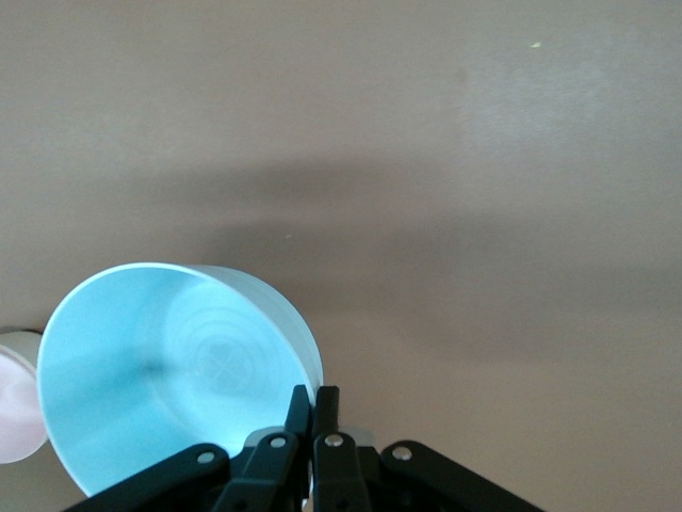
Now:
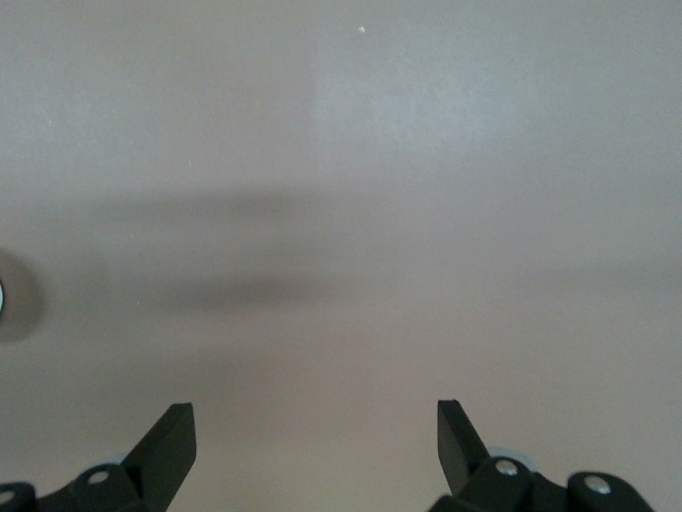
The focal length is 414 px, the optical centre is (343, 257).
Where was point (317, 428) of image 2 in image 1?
out of view
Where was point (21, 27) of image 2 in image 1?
[86, 83]
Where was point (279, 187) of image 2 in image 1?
[400, 273]
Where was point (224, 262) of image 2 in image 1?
[324, 365]
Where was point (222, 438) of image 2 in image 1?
out of view
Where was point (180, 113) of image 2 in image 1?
[270, 179]
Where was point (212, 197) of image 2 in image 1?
[310, 285]
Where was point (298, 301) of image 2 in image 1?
[420, 416]
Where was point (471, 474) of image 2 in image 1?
on the gripper
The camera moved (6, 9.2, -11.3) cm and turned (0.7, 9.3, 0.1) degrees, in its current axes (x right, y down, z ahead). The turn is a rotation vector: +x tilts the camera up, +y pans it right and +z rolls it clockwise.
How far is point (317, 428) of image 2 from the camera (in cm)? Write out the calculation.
Same point in image 1: out of view, so can't triangulate
Depth ≈ 51.4 cm
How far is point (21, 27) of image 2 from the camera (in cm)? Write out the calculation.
Same point in image 1: (86, 83)
Lens distortion: small
Corrected for the turn = (86, 83) rotated by (-0.7, -9.3, -0.1) degrees = (-17, 68)
Shift in y = 68 - 27 = 41 px
Pixels from centre = 68 - 257 = -189 px
Depth = (focal length × move down - pixels from centre × move ahead) / shift = (414 × 9.2 - (-189) × (-11.3)) / 41 = (3808.8 - 2135.7) / 41 = 1673.1 / 41 = 40.8 cm
